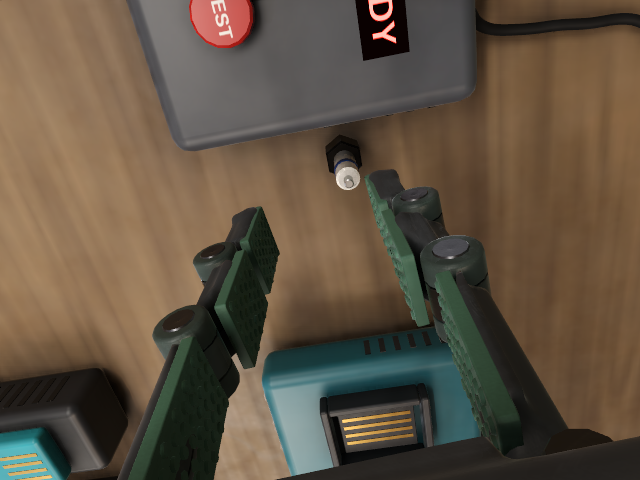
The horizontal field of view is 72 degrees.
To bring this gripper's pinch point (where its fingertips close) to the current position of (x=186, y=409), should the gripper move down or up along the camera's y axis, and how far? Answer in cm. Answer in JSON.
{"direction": "down", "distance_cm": 3.8}

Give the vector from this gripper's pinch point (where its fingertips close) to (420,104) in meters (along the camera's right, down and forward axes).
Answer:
(0.050, -0.067, 0.048)

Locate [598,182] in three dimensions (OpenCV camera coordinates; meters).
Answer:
(0.189, -0.039, 0.297)

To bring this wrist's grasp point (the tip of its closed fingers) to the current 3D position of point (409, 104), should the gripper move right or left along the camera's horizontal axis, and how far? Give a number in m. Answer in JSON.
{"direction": "right", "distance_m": 0.044}

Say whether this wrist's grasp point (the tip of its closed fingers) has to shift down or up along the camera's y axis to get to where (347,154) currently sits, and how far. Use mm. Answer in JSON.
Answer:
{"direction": "up", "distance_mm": 49}

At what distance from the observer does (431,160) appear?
0.29 metres

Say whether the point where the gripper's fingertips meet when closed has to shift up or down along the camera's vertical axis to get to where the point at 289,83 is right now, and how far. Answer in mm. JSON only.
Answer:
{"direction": "up", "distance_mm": 74}

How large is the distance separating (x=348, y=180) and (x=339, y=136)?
2.37 inches

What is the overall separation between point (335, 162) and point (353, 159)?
0.01 m

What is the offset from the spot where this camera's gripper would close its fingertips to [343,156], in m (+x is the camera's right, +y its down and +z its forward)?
(0.013, -0.047, 0.082)

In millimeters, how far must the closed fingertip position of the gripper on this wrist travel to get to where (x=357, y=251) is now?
151

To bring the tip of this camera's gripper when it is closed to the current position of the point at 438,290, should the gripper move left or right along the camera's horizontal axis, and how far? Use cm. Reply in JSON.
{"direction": "right", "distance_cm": 2.7}

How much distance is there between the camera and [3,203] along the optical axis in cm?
30.1

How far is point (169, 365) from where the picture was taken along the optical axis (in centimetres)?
10.4

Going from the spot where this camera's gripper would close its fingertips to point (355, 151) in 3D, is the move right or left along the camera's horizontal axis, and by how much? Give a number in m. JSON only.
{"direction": "right", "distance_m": 0.021}

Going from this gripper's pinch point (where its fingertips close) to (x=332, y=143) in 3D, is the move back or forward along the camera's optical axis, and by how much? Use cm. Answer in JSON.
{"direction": "forward", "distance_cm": 10.5}

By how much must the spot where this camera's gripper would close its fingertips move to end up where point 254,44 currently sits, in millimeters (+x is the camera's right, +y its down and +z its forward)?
(-31, -90, 33)

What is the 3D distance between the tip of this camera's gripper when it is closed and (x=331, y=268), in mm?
156

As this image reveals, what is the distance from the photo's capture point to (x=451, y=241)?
11.2cm

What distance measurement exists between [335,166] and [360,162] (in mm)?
29
